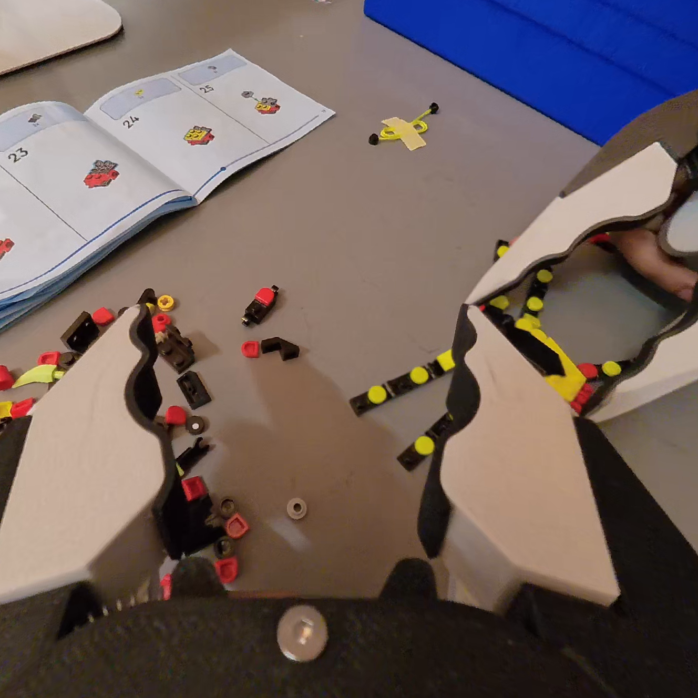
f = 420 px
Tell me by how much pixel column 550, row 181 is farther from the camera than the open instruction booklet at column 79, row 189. approx. 0.113m
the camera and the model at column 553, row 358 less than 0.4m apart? yes
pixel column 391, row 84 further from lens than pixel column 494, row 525 yes
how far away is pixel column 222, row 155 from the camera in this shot approx. 0.249m
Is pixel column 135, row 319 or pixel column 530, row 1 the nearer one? pixel column 135, row 319
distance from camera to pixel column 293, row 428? approx. 0.186m
